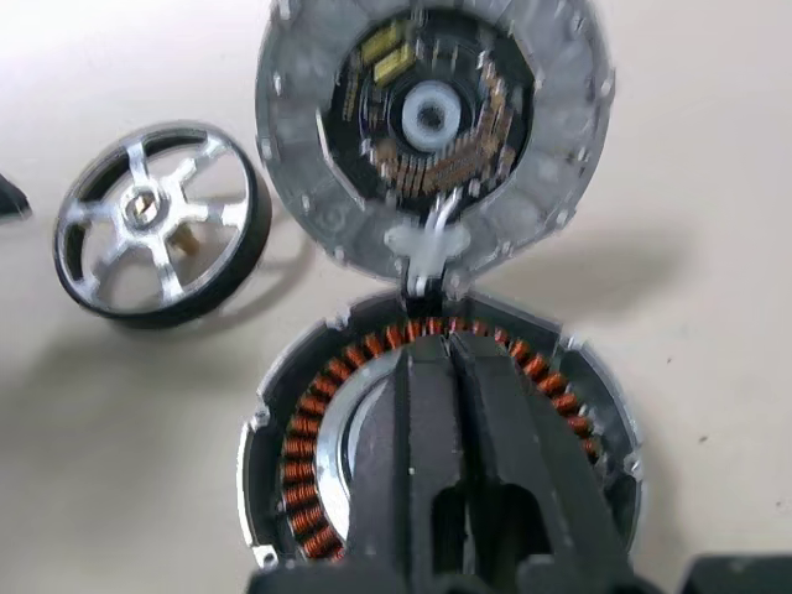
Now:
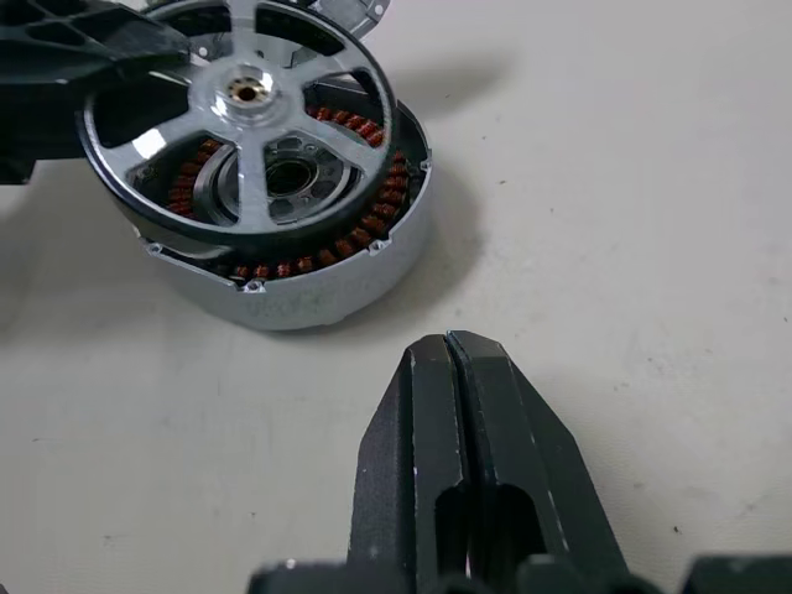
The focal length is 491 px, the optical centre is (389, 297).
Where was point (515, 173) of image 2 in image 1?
[719, 423]
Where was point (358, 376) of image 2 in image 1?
out of view
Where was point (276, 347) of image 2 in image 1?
out of view
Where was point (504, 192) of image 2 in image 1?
[707, 453]
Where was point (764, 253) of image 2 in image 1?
out of view
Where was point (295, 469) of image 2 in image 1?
out of view
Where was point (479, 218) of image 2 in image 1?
[677, 495]
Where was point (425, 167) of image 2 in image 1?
[628, 463]
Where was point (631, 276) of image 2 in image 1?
out of view
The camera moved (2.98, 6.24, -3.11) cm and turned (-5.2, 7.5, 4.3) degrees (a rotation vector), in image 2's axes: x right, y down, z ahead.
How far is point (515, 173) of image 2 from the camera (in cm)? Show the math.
Match in image 1: (719, 423)
Lens distortion: small
Without the rotation = (719, 423) rotated by (5.2, -7.5, -4.3) degrees = (634, 349)
Disparity in y = 349 - 173 = 176 px
Pixels from centre = 349 - 297 = 52 px
Depth = (focal length * move down - pixels from centre * move ahead) / disparity = (491 * 6.24 - 52 * (-3.11)) / 176 = (3063.84 - (-161.72)) / 176 = 3225.56 / 176 = 18.3 cm
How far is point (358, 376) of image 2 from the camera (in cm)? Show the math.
Match in image 1: out of view, so can't triangulate
Depth ~ 14.4 cm
